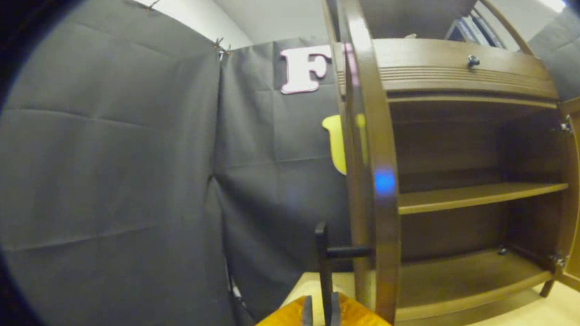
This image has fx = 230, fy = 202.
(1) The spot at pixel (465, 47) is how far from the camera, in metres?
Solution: 0.331
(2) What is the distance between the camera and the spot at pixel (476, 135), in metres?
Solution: 0.568
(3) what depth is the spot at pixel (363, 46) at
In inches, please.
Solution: 6.1
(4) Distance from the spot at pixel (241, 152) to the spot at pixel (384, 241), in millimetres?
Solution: 1006
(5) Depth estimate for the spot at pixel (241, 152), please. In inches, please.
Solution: 42.3
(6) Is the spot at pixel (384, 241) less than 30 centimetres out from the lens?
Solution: Yes.
